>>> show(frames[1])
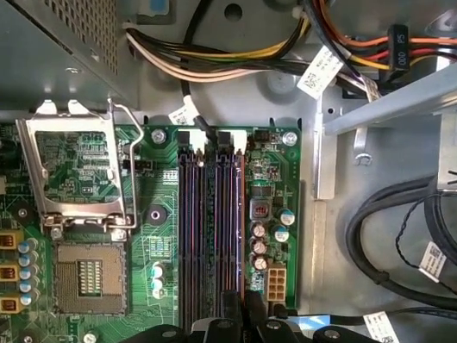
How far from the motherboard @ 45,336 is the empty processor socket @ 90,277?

approx. 4.6 cm

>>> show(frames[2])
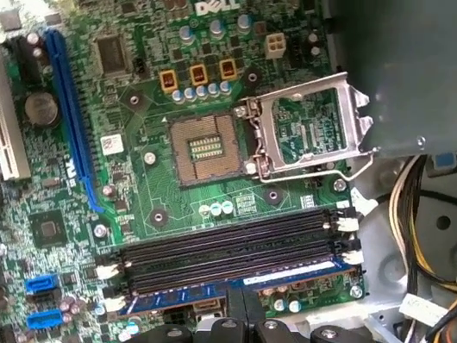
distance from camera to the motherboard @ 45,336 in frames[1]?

approx. 19.7 cm

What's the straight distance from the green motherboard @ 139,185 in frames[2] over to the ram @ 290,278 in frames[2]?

approx. 10.8 cm

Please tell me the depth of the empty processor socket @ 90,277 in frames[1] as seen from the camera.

approx. 19.3 cm

